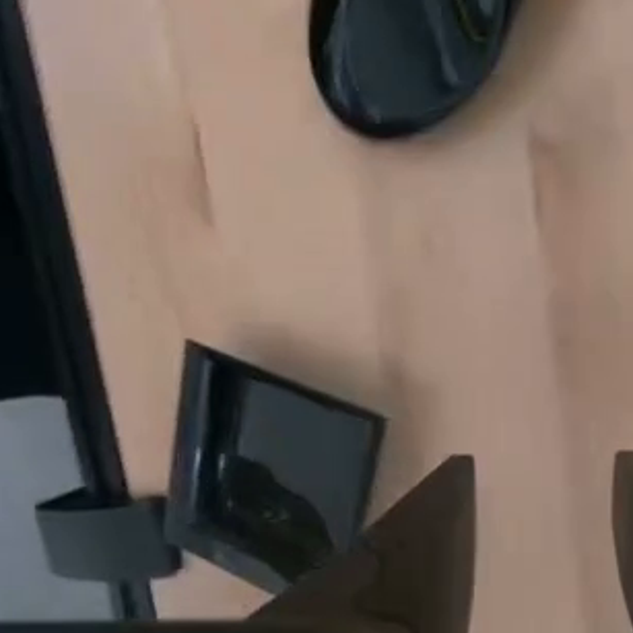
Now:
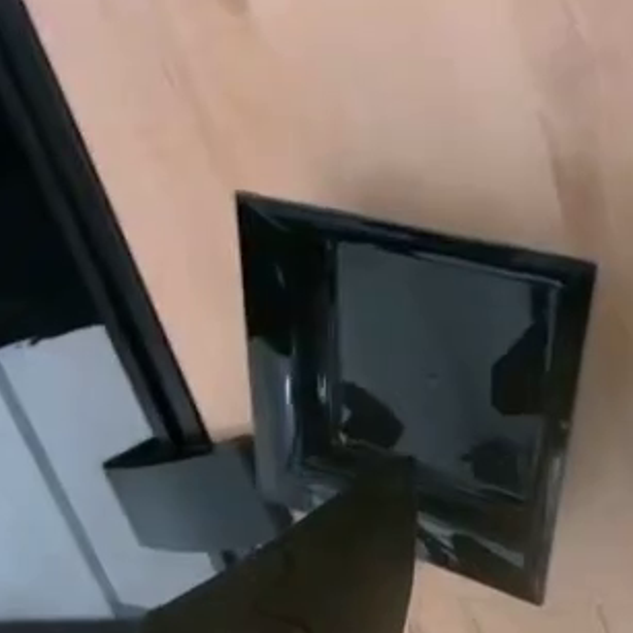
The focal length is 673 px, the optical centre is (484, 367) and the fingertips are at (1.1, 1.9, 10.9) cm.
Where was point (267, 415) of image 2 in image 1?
[179, 482]
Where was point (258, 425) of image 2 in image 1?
[172, 489]
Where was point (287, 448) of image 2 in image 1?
[190, 507]
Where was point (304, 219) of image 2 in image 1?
[227, 362]
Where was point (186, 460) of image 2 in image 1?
[109, 509]
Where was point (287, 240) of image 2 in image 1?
[213, 370]
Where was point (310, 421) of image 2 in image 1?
[209, 489]
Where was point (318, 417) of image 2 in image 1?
[215, 487]
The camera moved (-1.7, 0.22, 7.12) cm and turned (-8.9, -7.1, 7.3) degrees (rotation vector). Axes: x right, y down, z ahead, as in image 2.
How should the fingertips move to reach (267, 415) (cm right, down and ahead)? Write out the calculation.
Same point in image 1: (179, 482)
Lens distortion: small
With the camera's turn undone = (179, 482) rotated by (8.9, 7.1, -7.3) degrees = (288, 404)
Shift in x = 288 - 267 = 21 px
Pixels from centre = 288 - 484 = -196 px
Depth = (focal length · move right - pixels from centre · move ahead) / shift = (673 · (-1.7) - (-196) · 7.12) / 21 = (-1144.1 - (-1395.52)) / 21 = 251.42 / 21 = 12.0 cm
Right of the camera = (x - centre x) · depth / focal length = (267 - 484) · 12.0 / 673 = -3.9 cm
Down from the camera = (y - centre y) · depth / focal length = (415 - 367) · 12.0 / 673 = 0.9 cm
Offset = (right, down, depth) - fingertips = (-3.9, 0.9, 12.0) - (1.1, 1.9, 10.9) = (-5.0, -1.0, 1.1) cm
Would the fingertips close on that exact spot? no
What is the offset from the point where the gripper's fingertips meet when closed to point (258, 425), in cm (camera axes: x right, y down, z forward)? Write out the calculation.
Same point in image 1: (172, 489)
Lens distortion: small
With the camera's turn undone = (172, 489) rotated by (8.9, 7.1, -7.3) degrees = (283, 411)
Shift in x = 283 - 258 = 25 px
Pixels from centre = 283 - 484 = -201 px
Depth = (focal length · move right - pixels from centre · move ahead) / shift = (673 · (-1.7) - (-201) · 7.12) / 25 = (-1144.1 - (-1431.12)) / 25 = 287.02 / 25 = 11.5 cm
Right of the camera = (x - centre x) · depth / focal length = (258 - 484) · 11.5 / 673 = -3.9 cm
Down from the camera = (y - centre y) · depth / focal length = (425 - 367) · 11.5 / 673 = 1.0 cm
Offset = (right, down, depth) - fingertips = (-3.9, 1.0, 11.5) - (1.1, 1.9, 10.9) = (-5.0, -0.9, 0.6) cm
Would the fingertips close on that exact spot? maybe
